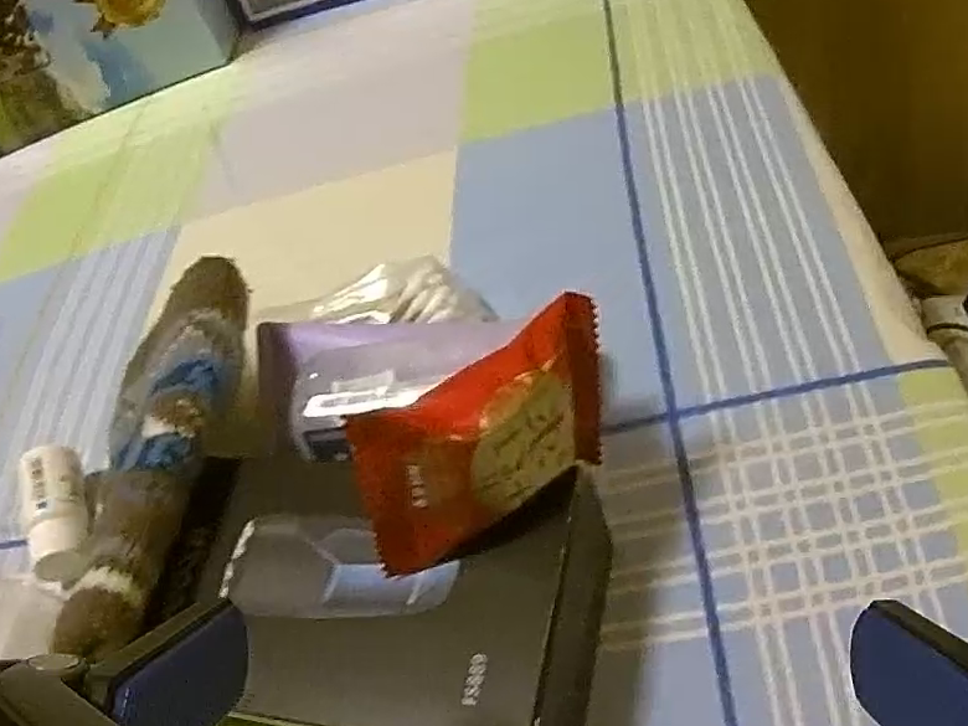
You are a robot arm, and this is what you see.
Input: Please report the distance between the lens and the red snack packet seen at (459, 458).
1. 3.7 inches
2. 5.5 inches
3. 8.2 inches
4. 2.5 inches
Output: 3.
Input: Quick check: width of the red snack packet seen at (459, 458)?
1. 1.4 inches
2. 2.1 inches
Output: 1.
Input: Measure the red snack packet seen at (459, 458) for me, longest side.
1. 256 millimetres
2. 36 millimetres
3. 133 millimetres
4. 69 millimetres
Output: 4.
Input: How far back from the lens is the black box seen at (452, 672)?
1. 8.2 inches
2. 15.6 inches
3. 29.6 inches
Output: 1.
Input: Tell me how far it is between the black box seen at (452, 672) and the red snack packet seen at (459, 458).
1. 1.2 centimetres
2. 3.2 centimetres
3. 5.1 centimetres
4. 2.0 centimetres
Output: 3.
